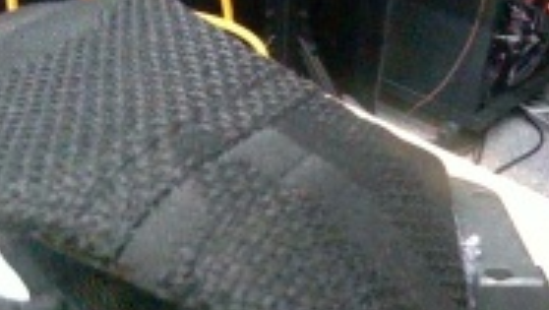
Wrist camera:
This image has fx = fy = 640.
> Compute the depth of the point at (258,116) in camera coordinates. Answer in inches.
3.1
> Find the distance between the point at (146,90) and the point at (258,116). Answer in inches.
0.5
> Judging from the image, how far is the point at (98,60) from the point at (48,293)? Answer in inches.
5.0
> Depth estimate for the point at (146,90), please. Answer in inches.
3.1
